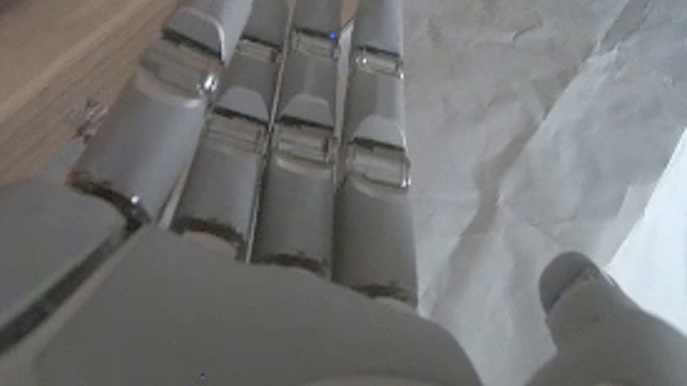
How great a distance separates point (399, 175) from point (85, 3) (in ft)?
0.487

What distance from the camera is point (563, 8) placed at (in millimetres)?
649

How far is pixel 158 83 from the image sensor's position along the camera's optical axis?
100mm

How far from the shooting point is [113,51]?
0.806ft

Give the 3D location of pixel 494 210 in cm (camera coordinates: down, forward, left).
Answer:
(1.4, 55.7, -14.9)

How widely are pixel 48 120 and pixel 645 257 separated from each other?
54.1 cm

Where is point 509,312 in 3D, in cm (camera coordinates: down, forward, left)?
(10.0, 52.7, -15.3)

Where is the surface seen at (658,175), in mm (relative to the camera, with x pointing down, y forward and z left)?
(-19, 571, -321)

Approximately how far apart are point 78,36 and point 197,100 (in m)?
0.143

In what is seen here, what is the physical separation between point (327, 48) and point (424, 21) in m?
0.532

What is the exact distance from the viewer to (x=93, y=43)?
22.7cm

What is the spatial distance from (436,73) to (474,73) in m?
0.042

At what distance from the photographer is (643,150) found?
0.581 m

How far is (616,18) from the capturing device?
0.651 meters

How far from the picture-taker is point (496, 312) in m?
0.527

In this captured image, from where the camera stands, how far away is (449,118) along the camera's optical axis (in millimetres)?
595

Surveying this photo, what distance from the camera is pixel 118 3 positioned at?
221mm
